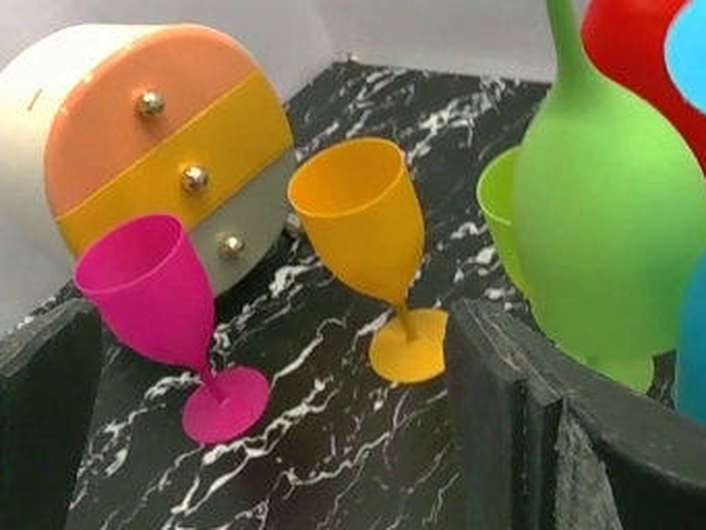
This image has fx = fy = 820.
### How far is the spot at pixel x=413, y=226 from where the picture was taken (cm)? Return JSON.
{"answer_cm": 53.8}

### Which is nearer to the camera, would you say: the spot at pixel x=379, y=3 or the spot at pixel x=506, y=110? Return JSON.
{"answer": "spot at pixel x=506, y=110"}

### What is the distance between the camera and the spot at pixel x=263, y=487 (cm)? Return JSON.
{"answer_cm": 58.1}

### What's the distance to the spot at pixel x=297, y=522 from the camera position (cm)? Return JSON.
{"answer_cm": 54.9}

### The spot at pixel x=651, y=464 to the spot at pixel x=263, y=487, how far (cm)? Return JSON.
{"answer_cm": 53.4}

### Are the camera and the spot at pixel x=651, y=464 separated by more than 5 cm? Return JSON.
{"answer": true}

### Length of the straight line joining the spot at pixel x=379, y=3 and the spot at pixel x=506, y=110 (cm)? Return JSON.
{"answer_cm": 25.5}

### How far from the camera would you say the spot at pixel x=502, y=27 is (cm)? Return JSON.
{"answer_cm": 89.6}

